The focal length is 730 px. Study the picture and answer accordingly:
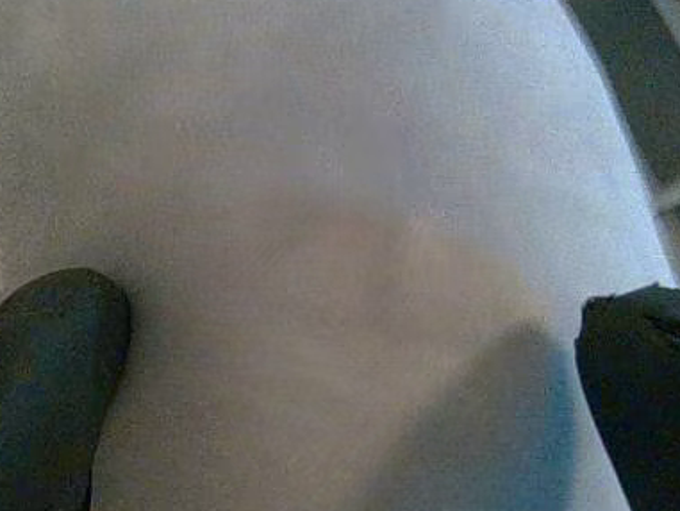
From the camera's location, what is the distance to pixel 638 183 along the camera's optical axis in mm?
150

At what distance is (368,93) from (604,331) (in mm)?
55

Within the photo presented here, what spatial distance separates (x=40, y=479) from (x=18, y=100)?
0.07 meters

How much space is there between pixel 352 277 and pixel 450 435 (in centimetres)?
2.6

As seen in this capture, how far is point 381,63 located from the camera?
12.8 centimetres

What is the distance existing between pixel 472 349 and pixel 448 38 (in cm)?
6.3

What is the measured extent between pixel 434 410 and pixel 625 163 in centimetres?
7.6

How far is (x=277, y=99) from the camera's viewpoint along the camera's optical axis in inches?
4.66

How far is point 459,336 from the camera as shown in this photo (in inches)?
4.19

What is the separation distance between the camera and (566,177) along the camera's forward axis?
13.3 cm

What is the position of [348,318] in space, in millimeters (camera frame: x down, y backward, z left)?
(9, -104, -1)

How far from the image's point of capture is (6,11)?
0.423 feet

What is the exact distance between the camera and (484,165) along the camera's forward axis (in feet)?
0.41

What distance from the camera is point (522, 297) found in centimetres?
11.2

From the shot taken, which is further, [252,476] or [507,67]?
[507,67]

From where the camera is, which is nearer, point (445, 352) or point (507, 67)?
point (445, 352)

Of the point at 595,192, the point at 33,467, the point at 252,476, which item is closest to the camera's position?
the point at 33,467

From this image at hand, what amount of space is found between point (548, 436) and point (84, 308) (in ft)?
0.22

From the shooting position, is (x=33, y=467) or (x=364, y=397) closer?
(x=33, y=467)

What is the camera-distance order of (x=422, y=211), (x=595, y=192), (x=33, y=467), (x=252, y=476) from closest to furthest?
(x=33, y=467)
(x=252, y=476)
(x=422, y=211)
(x=595, y=192)

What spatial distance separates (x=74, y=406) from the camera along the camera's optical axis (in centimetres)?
7.9

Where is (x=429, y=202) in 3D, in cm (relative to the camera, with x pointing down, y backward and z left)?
(-0.8, -11.6, -1.4)

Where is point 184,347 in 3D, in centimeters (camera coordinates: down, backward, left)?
(1.3, -10.1, 2.2)
